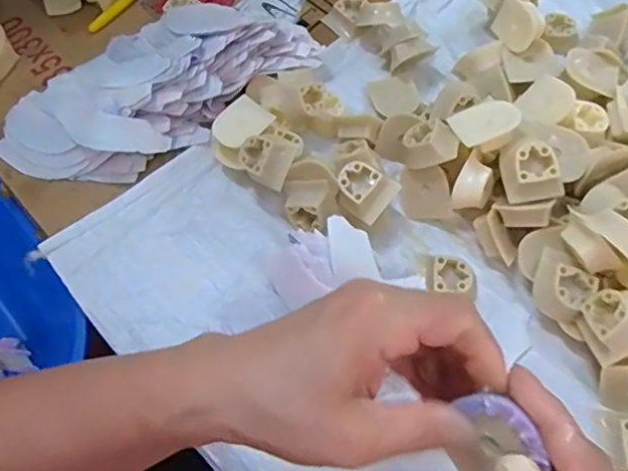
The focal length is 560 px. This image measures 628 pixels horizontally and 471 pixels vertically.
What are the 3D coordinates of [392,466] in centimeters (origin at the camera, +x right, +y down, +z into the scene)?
(5.1, 15.1, 40.3)

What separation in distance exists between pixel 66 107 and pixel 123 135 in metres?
0.067

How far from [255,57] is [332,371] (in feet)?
1.099

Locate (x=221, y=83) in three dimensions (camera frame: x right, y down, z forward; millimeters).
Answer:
(-83, -137, 487)

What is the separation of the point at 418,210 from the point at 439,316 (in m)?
0.256

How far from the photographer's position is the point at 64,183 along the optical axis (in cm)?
48.3

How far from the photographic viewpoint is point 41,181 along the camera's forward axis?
1.595 ft

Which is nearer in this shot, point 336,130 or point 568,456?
point 568,456

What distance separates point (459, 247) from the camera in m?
0.480

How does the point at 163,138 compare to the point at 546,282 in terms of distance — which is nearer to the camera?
the point at 546,282

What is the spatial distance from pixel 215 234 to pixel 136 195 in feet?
0.255

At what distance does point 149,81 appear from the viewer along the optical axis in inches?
18.48

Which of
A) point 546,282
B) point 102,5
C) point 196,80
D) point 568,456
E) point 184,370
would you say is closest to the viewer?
point 568,456

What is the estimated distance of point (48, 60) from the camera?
0.538 m

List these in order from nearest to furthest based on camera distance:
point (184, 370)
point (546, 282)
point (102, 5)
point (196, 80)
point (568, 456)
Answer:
1. point (568, 456)
2. point (184, 370)
3. point (546, 282)
4. point (196, 80)
5. point (102, 5)

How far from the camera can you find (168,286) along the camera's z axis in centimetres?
45.4

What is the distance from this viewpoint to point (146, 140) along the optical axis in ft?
1.557

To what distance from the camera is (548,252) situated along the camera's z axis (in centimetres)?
44.6

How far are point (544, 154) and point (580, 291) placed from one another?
10.3 cm

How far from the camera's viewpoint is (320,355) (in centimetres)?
24.2

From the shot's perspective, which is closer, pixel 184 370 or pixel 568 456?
pixel 568 456

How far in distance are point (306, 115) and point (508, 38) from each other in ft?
0.646

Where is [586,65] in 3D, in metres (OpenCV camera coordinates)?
(0.233, -0.147, 0.482)
